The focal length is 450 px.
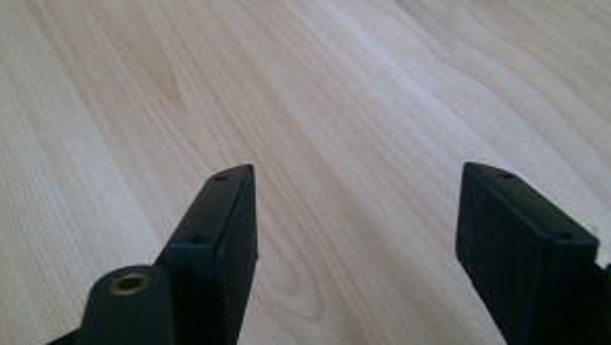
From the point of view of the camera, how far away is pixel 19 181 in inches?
8.28

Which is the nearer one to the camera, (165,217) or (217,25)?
(165,217)

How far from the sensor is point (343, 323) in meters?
0.17

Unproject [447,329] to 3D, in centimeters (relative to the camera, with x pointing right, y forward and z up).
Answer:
(5.2, 16.3, -5.7)

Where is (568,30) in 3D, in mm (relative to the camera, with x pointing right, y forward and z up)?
(118, 196, 64)

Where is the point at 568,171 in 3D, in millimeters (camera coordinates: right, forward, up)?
(104, 175, 0)

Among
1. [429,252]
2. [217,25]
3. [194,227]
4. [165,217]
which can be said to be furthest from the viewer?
[217,25]

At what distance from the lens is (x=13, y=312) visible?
0.621 feet

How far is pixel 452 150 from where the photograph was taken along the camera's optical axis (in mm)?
185

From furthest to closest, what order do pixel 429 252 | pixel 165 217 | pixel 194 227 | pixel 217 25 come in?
pixel 217 25, pixel 165 217, pixel 429 252, pixel 194 227

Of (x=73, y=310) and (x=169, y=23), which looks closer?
(x=73, y=310)

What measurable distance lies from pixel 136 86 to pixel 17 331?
0.12 meters

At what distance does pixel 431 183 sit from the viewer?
0.18m

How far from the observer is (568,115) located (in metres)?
0.18

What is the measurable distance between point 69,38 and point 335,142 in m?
0.15

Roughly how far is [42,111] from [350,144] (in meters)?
0.15

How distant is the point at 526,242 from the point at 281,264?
119 mm

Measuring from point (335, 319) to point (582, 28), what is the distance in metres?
0.17

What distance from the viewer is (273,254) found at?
0.596 feet

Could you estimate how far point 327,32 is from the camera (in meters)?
0.21

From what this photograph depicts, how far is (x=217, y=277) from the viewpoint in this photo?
0.231ft

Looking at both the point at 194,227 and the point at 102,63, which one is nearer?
the point at 194,227

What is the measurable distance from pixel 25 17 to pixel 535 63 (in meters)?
0.26
